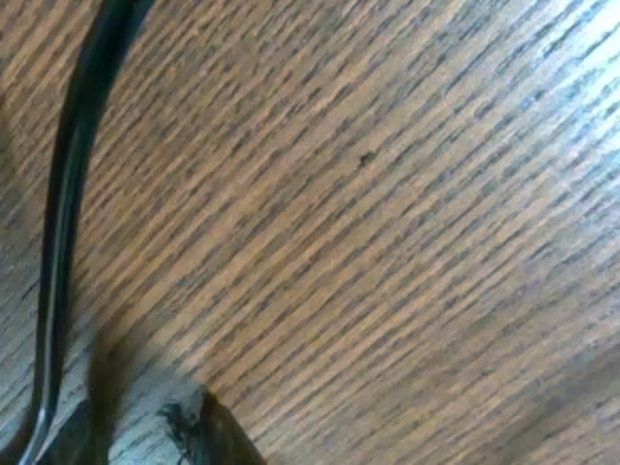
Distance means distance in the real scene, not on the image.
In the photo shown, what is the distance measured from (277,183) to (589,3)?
37mm

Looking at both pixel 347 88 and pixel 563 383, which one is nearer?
pixel 347 88

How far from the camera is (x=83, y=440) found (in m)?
0.077

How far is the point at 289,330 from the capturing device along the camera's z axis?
0.091 m

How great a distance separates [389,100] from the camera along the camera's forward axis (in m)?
0.079

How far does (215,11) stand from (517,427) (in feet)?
0.226

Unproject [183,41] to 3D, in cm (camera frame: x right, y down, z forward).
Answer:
(-1.4, -2.1, 7.3)

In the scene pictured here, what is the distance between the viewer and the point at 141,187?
8.0 centimetres

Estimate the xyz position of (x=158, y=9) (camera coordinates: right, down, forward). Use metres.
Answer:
(-0.016, -0.024, 0.071)

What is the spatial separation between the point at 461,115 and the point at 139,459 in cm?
6.4

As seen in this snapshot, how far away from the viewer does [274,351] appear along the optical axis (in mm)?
93

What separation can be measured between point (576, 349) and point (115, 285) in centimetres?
5.9

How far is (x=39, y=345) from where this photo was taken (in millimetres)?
88

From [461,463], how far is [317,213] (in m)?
0.044

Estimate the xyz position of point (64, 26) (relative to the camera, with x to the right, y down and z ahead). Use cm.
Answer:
(-2.7, -2.2, 7.0)

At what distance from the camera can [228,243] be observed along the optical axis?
3.34 inches

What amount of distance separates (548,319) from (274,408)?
0.037 m

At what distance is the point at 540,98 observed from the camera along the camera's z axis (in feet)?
0.265

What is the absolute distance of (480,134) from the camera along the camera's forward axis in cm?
8.2

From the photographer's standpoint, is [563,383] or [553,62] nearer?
[553,62]
